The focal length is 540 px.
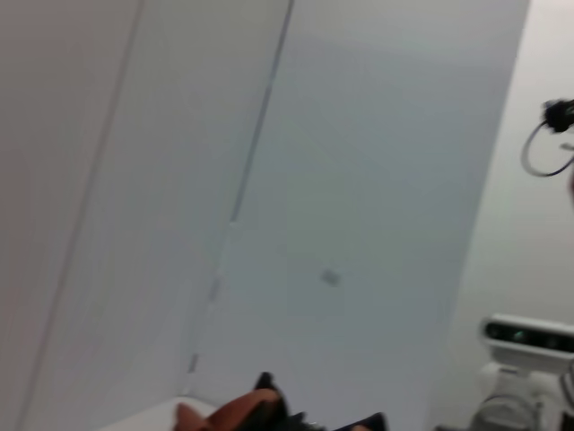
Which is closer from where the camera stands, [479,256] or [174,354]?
[174,354]

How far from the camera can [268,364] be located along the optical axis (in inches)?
38.10

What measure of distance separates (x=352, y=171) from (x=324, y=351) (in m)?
0.315

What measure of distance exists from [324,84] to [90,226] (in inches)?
20.17

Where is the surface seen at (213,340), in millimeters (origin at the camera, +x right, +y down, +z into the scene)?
(-122, 223, 994)

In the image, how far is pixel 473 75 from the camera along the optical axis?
0.906 metres

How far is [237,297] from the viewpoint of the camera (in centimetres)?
98.8

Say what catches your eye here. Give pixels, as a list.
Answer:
- black food bag [269, 409]

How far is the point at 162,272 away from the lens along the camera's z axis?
0.813 meters

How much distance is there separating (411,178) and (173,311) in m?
0.450

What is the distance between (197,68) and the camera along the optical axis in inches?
29.85

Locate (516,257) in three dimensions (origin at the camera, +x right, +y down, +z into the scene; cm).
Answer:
(75.0, 12.6, 175.9)

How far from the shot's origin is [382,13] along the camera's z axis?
95.0 centimetres

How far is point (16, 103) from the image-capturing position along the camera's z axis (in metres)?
0.491

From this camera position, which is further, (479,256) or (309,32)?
(479,256)

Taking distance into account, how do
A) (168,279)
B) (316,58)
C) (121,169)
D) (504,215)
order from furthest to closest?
(504,215) > (316,58) > (168,279) > (121,169)

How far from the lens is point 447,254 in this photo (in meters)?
0.915

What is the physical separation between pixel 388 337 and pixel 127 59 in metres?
0.607
